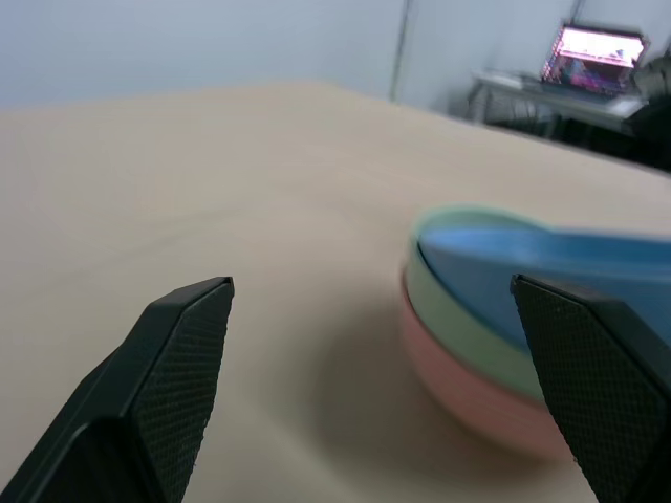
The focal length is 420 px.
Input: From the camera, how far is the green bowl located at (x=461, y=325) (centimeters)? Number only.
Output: 16.0
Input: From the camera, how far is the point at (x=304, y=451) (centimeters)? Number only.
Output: 18.3
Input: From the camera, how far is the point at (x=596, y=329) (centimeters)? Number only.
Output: 7.1
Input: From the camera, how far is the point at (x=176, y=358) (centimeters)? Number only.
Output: 6.9
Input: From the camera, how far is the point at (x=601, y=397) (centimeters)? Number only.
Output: 6.9
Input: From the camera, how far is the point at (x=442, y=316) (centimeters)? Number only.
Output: 17.0
